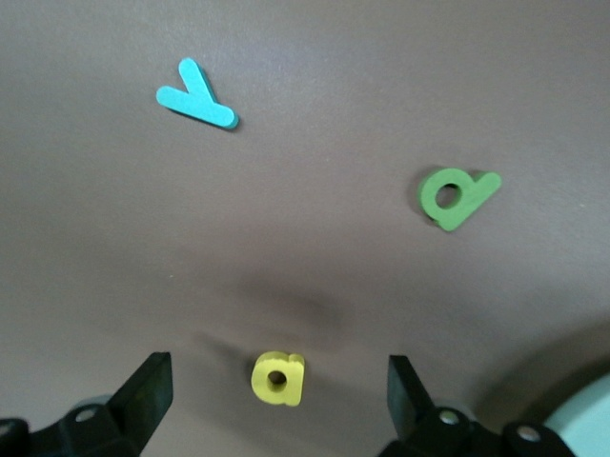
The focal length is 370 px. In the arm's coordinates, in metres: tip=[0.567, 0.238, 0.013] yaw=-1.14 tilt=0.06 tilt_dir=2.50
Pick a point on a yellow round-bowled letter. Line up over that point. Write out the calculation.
Yellow round-bowled letter: at (278, 378)
Where the gripper would land: (287, 345)
Error right in the picture ≈ -0.004 m
Error up in the picture ≈ -0.019 m
Picture right, in the arm's axes = (cos(yaw), sin(yaw)) = (cos(-1.14), sin(-1.14)) = (0.418, -0.909)
Picture up, in the arm's axes = (-sin(yaw), cos(yaw)) = (0.909, 0.418)
Move = error right × picture right + error up × picture up = -0.004 × (0.418, -0.909) + (-0.019) × (0.909, 0.418) = (-0.019, -0.004) m
Goal = tip + move = (0.567, 0.238) + (-0.019, -0.004) = (0.548, 0.234) m
Length of the move = √((-0.019)² + (-0.004)²) = 0.019 m
Already lined up (within 0.02 m)? 0.019 < 0.02, so yes
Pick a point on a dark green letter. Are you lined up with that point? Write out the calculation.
Dark green letter: at (457, 198)
Where the gripper would land: (287, 345)
Error right in the picture ≈ 0.078 m
Error up in the picture ≈ 0.072 m
Picture right, in the arm's axes = (cos(yaw), sin(yaw)) = (cos(-1.14), sin(-1.14)) = (0.418, -0.909)
Picture up, in the arm's axes = (-sin(yaw), cos(yaw)) = (0.909, 0.418)
Move = error right × picture right + error up × picture up = 0.078 × (0.418, -0.909) + 0.072 × (0.909, 0.418) = (0.098, -0.041) m
Goal = tip + move = (0.567, 0.238) + (0.098, -0.041) = (0.665, 0.197) m
Length of the move = √(0.098² + (-0.041)²) = 0.106 m
Lined up (within 0.02 m)? 0.106 ≥ 0.02, so no
